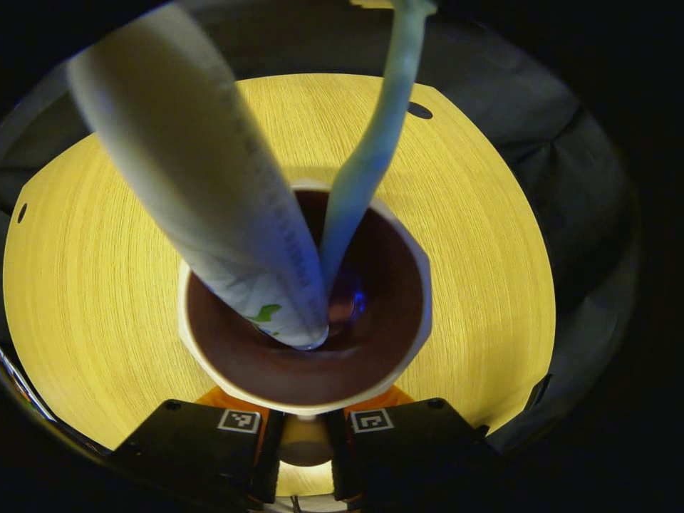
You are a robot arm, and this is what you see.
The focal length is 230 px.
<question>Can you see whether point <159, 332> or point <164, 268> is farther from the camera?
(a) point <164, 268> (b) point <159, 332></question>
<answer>a</answer>
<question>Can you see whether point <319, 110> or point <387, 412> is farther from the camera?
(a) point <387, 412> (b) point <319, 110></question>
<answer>b</answer>
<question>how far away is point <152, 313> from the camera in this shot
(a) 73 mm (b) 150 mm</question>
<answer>b</answer>
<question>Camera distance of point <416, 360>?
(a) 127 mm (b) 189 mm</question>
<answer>b</answer>
